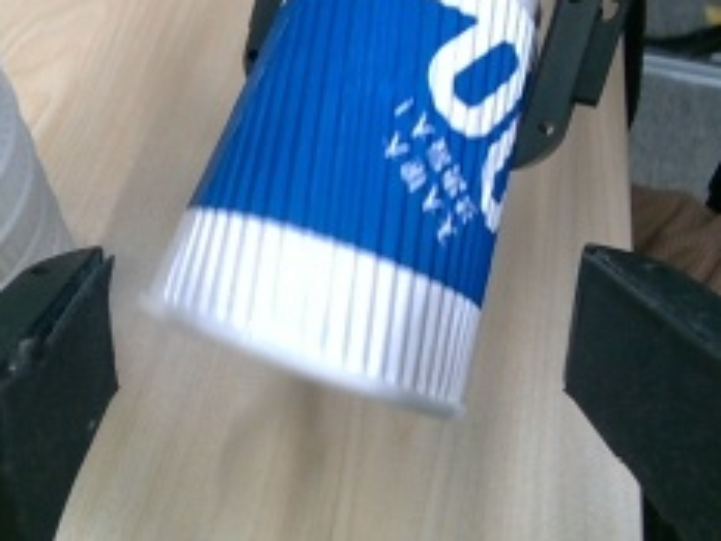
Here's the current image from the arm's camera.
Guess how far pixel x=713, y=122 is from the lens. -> Approximately 128.9 cm
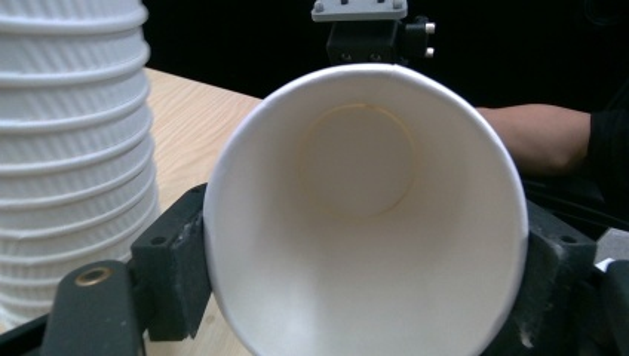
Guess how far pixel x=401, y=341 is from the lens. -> Approximately 8.7 cm
